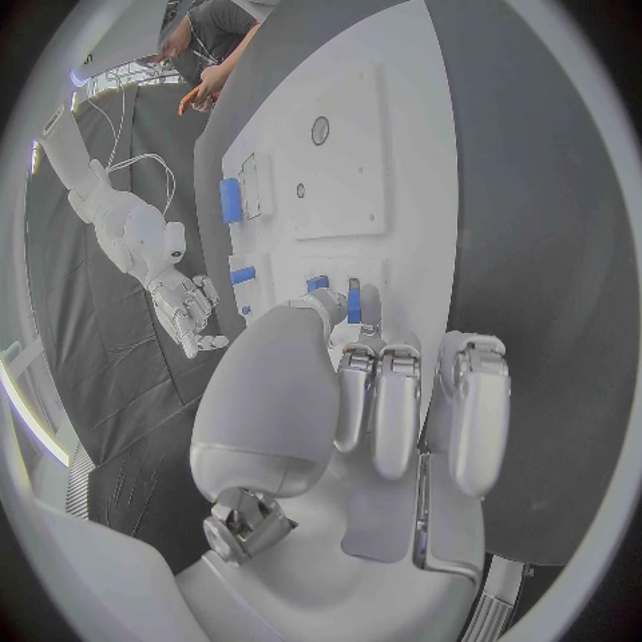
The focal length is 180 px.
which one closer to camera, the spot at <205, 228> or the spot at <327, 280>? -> The spot at <327, 280>.
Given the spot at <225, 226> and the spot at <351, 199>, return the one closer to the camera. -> The spot at <351, 199>.
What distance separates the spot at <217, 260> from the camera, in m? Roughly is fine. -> Approx. 0.45 meters.
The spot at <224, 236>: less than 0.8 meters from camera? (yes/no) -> Yes.
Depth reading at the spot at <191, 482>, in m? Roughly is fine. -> Approx. 0.58 meters.
